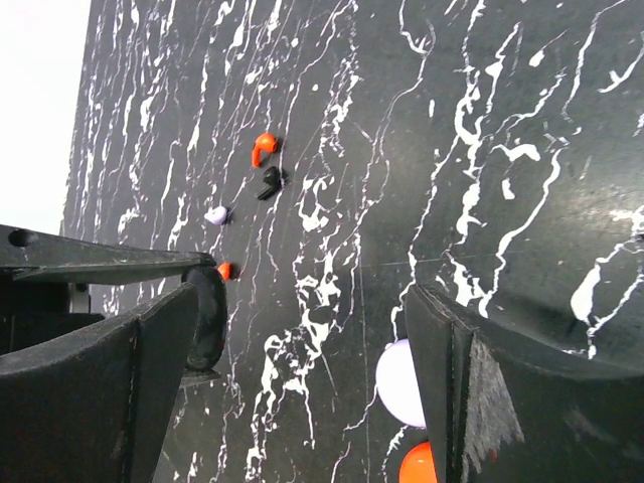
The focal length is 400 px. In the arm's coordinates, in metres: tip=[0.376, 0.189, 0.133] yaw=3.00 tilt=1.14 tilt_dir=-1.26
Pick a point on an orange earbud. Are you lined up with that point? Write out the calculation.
Orange earbud: at (265, 143)
Spot straight below the gripper: (437, 284)
Gap right in the image ~ -0.138 m
Gap up in the image ~ 0.113 m
Image right, in the arm's axes = (cos(yaw), sin(yaw)) = (cos(3.00), sin(3.00)) = (-0.990, 0.141)
Image up, in the arm's axes = (-sin(yaw), cos(yaw)) = (-0.141, -0.990)
Move = gap right * image right + gap up * image up = -0.138 * (-0.990, 0.141) + 0.113 * (-0.141, -0.990) = (0.121, -0.131) m
New position = tip + move = (0.376, 0.189) + (0.121, -0.131) = (0.497, 0.058) m
Distance to move = sqrt(0.121**2 + (-0.131)**2) = 0.178 m
Lined up (within 0.02 m)? 0.178 >= 0.02, so no
